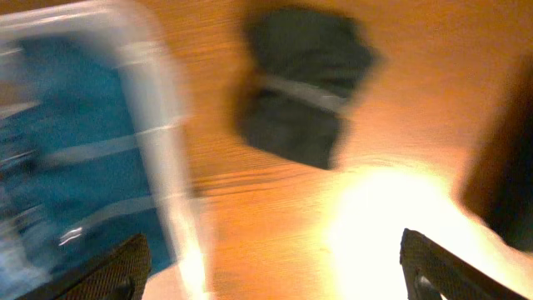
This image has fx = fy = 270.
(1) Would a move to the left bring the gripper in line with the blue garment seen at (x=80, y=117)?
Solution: Yes
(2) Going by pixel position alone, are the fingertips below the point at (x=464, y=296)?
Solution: No
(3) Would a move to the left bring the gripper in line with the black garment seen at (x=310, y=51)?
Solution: No
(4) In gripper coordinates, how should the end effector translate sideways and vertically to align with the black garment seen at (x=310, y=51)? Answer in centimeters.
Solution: 4.6 to the right; 4.7 up
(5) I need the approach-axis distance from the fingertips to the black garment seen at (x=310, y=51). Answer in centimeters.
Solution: 22.4
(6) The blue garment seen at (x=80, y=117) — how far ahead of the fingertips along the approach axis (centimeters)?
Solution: 21.3
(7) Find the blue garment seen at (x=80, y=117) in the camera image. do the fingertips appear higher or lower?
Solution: Lower
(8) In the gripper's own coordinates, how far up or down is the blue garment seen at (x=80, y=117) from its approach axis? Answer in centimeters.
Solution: 2.0 down
